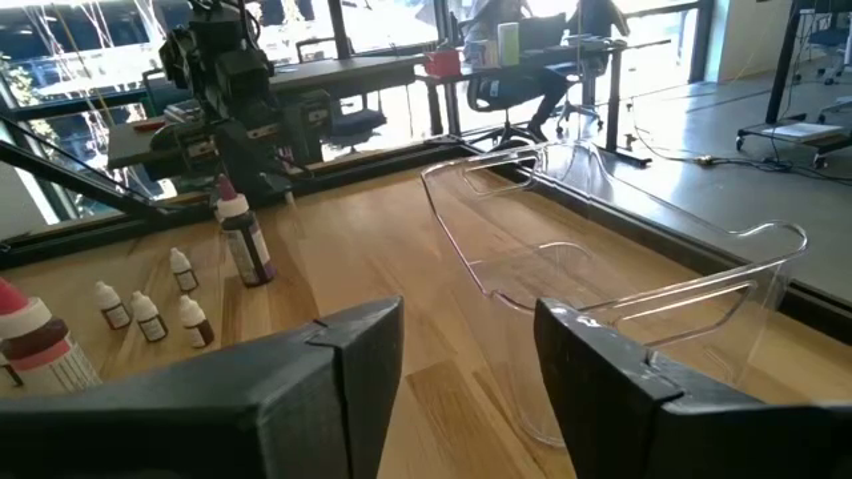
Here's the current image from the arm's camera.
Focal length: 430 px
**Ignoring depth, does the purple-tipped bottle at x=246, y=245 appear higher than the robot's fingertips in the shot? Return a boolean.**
True

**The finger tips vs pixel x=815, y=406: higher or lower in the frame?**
Higher

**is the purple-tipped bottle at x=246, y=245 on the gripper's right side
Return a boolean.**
False

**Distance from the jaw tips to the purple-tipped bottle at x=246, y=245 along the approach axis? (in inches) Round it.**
12 inches

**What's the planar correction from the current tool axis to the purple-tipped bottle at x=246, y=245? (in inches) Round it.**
Left 8 inches, then down 4 inches

